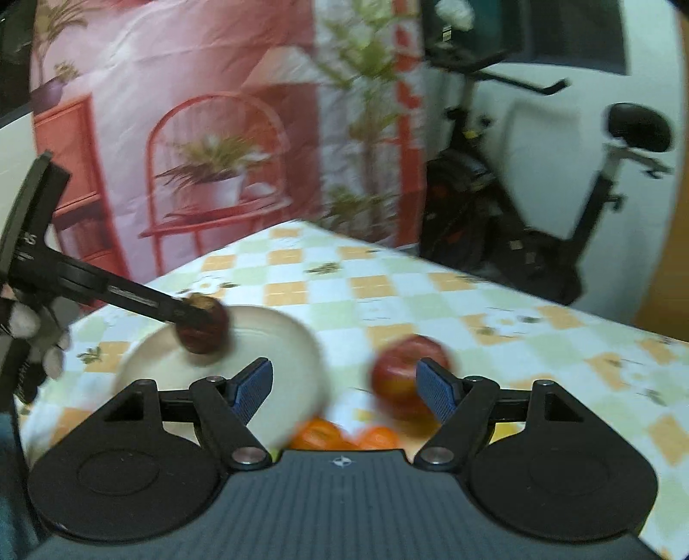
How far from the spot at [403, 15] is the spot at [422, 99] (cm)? Around 32.5 cm.
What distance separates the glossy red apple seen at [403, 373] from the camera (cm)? 21.2 cm.
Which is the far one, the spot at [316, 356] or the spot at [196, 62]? I think the spot at [196, 62].
